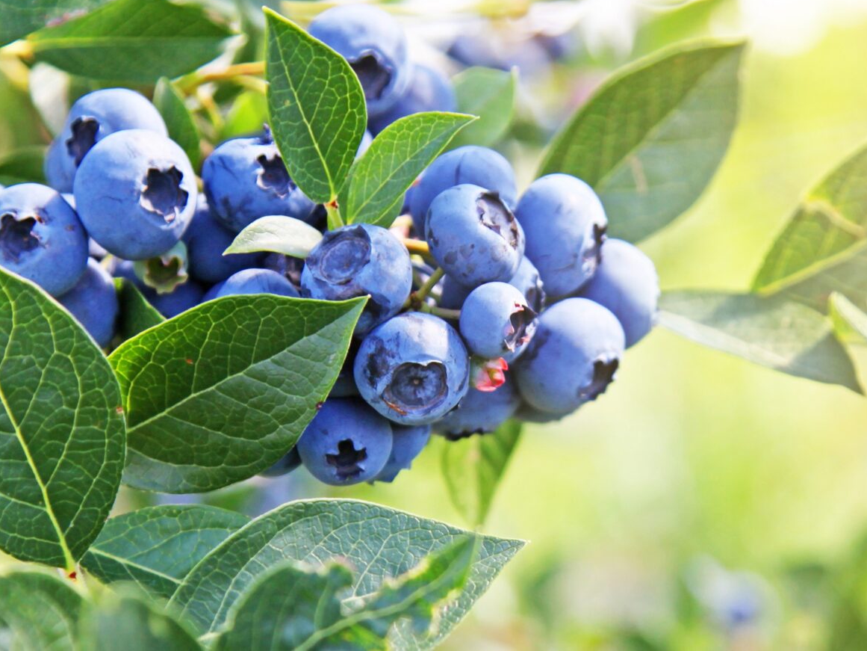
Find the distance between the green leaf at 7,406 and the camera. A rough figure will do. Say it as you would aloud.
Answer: thirteen centimetres
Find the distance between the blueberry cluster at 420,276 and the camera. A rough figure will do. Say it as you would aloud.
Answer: seventeen centimetres
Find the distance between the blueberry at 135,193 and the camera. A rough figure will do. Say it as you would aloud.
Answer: fifteen centimetres
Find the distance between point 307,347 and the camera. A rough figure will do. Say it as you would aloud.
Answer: fourteen centimetres
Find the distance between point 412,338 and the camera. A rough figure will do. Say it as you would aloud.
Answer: fifteen centimetres
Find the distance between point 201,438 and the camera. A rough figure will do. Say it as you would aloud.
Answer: fifteen centimetres
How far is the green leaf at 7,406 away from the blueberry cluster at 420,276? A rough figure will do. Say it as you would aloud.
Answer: five centimetres
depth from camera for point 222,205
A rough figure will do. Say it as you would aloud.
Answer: sixteen centimetres
